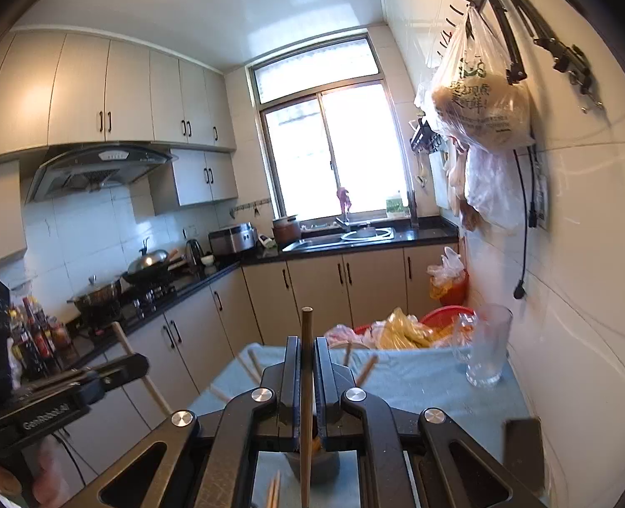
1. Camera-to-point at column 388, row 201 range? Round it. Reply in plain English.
Roughly 1.9 m.
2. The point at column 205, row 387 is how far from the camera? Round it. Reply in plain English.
Depth: 1.2 m.
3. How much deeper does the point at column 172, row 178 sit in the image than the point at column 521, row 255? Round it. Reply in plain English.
By about 1.0 m.
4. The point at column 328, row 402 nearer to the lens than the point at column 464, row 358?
Yes.
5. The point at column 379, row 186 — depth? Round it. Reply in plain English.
Somewhere near 2.0 m.
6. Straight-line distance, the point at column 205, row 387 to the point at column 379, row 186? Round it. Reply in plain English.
It's about 1.9 m.
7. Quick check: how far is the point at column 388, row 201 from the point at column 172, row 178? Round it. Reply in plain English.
Around 1.6 m.
